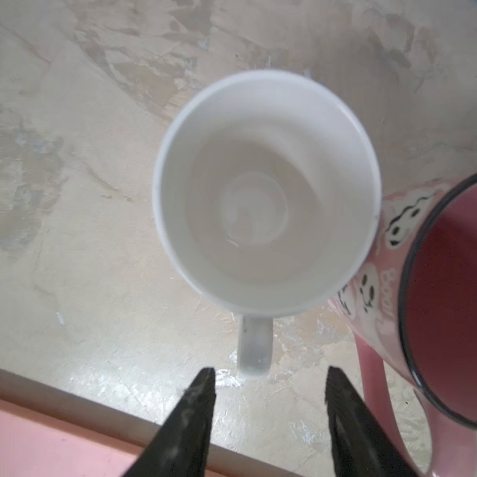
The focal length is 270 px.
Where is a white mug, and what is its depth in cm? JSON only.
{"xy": [265, 194], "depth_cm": 19.1}
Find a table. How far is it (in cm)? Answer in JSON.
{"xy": [18, 207], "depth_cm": 17.6}
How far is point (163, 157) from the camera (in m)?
0.090
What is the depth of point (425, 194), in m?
0.098
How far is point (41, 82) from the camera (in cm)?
17.5
